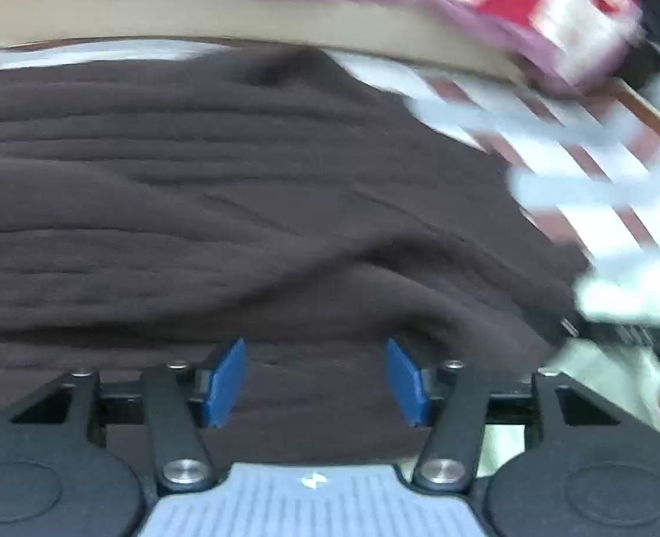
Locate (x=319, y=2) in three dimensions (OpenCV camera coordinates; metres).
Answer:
(-0.010, -0.327, 0.471)

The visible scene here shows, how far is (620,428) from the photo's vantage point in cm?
6.6

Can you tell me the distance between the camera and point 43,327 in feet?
0.65

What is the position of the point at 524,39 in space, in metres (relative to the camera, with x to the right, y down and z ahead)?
(0.254, -0.289, 0.469)

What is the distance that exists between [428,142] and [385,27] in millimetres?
237

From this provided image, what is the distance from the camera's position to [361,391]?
0.23m

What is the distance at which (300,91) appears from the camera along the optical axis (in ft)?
1.25

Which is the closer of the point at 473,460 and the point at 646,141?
the point at 473,460

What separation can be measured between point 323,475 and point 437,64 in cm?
65.8

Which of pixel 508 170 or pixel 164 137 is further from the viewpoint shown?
pixel 508 170

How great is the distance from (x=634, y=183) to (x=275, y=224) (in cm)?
61.7

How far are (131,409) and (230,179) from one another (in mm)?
233

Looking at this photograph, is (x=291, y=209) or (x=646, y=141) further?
(x=646, y=141)

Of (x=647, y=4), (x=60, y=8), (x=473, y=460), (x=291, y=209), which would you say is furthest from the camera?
(x=647, y=4)

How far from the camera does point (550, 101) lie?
67.3 cm

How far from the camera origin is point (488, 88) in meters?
0.60

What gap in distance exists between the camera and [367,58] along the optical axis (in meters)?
0.54

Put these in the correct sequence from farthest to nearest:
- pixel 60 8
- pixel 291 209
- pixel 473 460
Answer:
pixel 60 8 → pixel 291 209 → pixel 473 460

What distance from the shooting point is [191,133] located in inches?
12.38

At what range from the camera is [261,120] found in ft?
1.14

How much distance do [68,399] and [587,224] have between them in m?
0.52

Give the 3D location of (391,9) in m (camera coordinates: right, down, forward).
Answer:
(0.085, -0.341, 0.507)

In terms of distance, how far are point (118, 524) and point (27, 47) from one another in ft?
1.72
